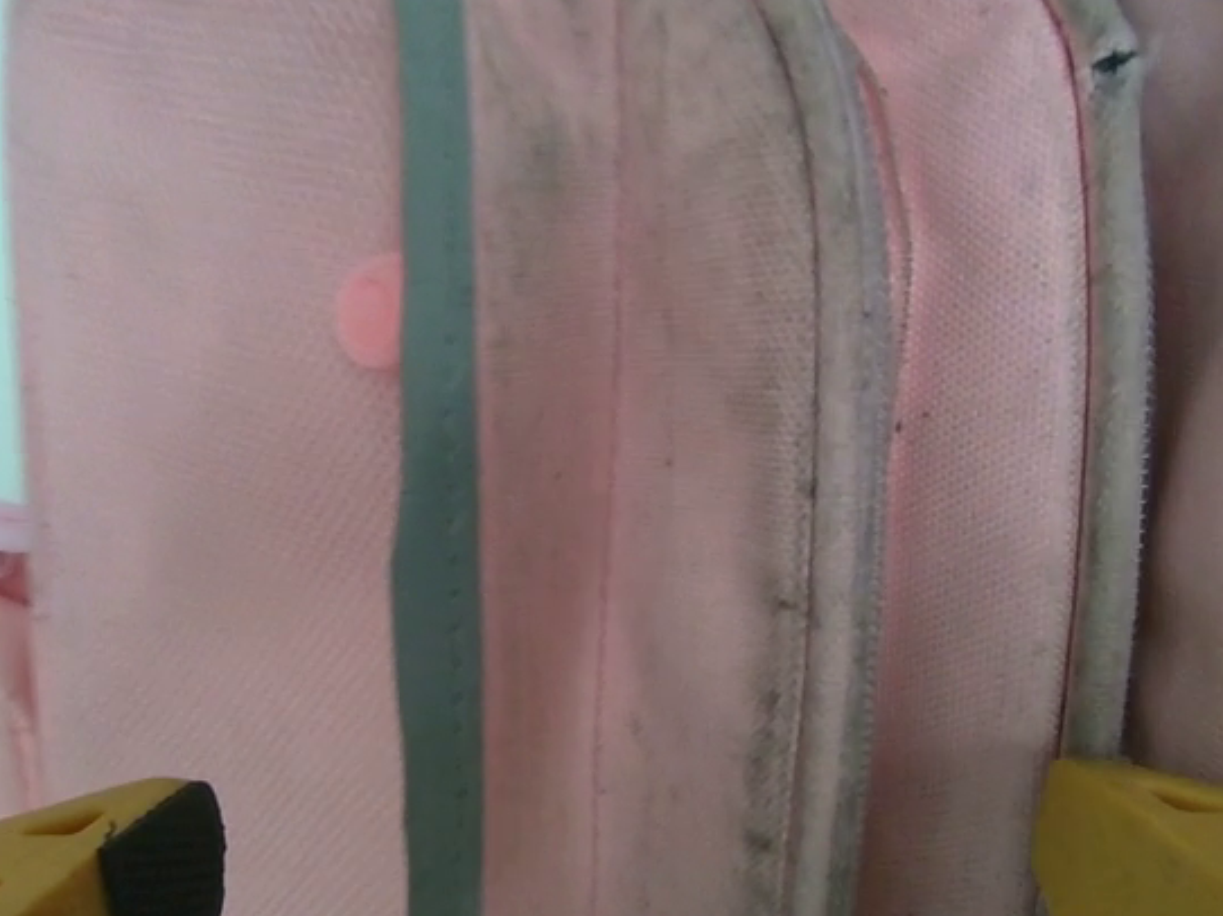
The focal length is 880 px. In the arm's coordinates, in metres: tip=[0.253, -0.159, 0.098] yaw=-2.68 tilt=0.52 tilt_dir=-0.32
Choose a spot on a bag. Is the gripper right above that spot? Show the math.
Bag: at (673, 601)
Where the gripper would land: (655, 758)
Gap right in the picture ≈ 0.002 m
Gap up in the picture ≈ 0.019 m
Picture right, in the arm's axes = (cos(yaw), sin(yaw)) = (cos(-2.68), sin(-2.68)) = (-0.895, -0.445)
Picture up, in the arm's axes = (-sin(yaw), cos(yaw)) = (0.445, -0.895)
Move = gap right × picture right + gap up × picture up = 0.002 × (-0.895, -0.445) + 0.019 × (0.445, -0.895) = (0.007, -0.018) m
Goal = tip + move = (0.253, -0.159) + (0.007, -0.018) = (0.260, -0.177) m
Distance to move = √(0.007² + (-0.018)²) = 0.019 m
Lined up (within 0.02 m)? 0.019 < 0.02, so yes
